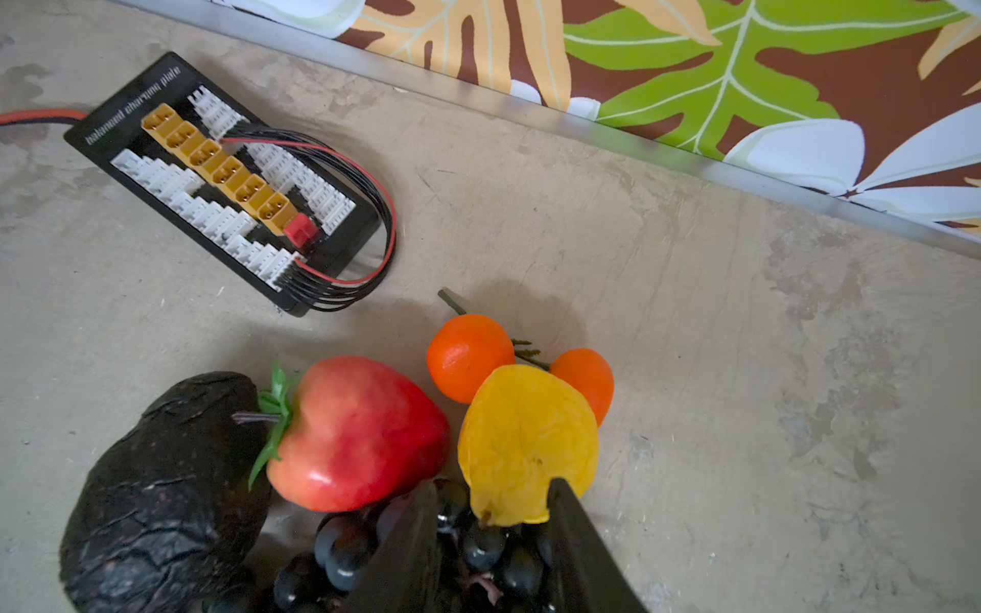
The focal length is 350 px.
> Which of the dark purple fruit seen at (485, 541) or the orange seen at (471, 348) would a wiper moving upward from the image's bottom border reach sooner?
the dark purple fruit
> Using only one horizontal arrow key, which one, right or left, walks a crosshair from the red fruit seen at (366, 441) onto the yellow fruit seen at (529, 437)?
right
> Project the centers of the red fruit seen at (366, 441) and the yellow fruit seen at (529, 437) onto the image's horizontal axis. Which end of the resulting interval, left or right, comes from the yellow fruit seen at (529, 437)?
right
